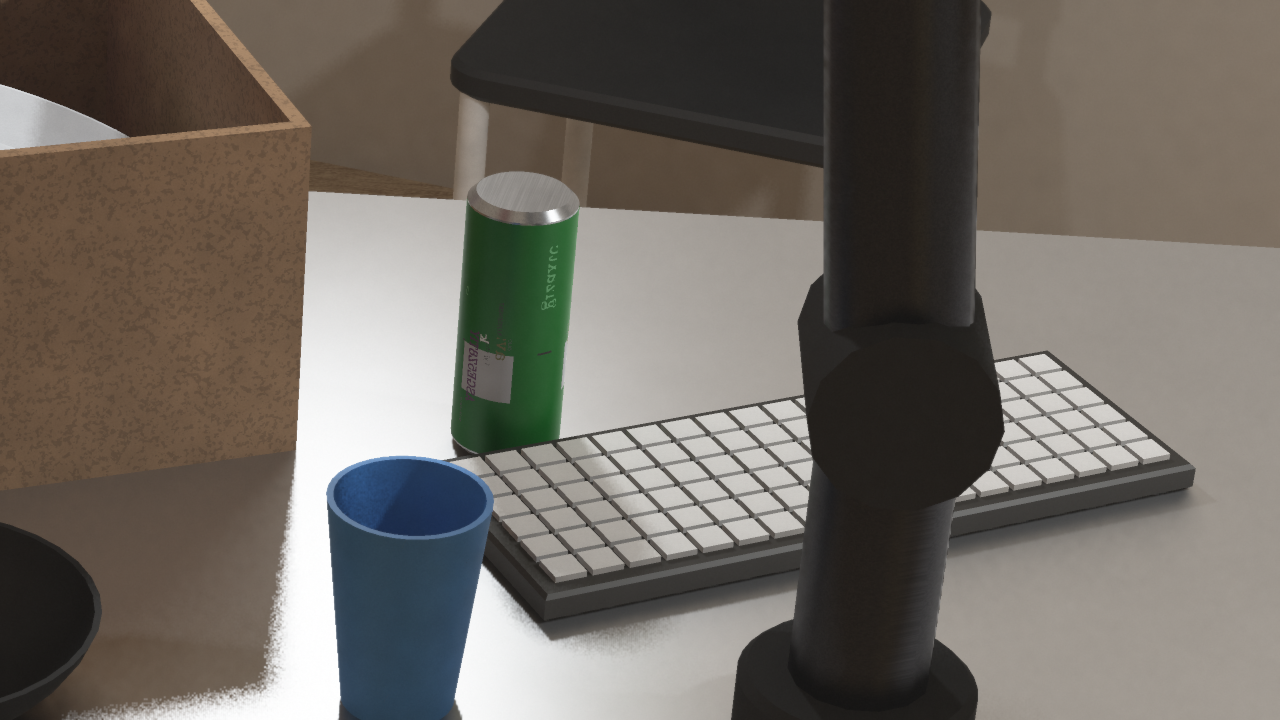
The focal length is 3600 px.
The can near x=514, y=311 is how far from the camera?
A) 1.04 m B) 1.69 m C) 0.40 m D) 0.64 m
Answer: B)
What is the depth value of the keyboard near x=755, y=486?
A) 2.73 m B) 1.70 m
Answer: B)
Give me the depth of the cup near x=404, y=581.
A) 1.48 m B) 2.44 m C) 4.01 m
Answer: A)
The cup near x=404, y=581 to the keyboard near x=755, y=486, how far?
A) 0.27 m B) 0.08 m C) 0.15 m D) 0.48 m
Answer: A)
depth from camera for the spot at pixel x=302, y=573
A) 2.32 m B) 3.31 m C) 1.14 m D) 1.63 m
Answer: D)
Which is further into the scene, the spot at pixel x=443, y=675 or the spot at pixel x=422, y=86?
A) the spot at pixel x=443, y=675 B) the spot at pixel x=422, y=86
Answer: B)
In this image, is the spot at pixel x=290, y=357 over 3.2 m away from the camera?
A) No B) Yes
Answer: A)
